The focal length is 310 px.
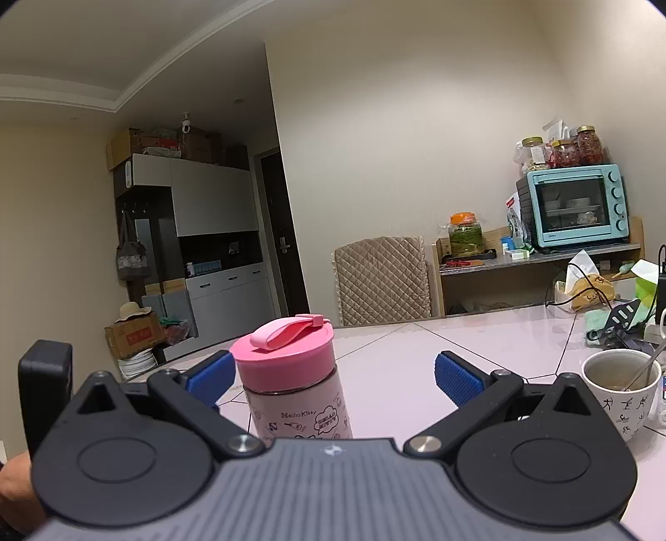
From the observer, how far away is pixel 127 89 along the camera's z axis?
157.0 cm

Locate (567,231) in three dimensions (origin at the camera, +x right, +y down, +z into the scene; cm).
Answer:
(82.3, -18.3, 86.7)

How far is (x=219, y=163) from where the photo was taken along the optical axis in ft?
9.11

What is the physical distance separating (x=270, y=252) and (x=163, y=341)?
60.83 inches

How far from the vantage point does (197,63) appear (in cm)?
151.8

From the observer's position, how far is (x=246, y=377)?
0.22 meters

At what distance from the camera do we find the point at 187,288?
2263mm

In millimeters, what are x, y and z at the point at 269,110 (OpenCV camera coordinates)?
(-602, -1583, 2488)

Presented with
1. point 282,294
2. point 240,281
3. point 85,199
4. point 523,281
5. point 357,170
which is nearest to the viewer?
point 523,281

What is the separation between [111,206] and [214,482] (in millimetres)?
2668

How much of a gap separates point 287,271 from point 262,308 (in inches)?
18.52

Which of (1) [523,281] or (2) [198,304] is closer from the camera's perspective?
(1) [523,281]

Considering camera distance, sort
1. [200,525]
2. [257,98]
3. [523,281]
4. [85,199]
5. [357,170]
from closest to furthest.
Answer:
[200,525] < [523,281] < [357,170] < [85,199] < [257,98]

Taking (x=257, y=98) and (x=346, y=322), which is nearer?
(x=346, y=322)

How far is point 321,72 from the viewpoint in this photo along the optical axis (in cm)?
137.5

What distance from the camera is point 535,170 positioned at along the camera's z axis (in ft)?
2.86

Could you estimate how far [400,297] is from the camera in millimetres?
1271

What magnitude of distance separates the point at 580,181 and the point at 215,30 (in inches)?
77.20

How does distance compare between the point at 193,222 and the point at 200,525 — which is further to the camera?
the point at 193,222

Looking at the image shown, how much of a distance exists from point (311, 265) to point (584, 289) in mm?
1277

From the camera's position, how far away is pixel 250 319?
2.90 m

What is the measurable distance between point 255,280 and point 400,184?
206.0 cm

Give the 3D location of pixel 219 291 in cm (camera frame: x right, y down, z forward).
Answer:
(-100.6, 7.7, 256.8)
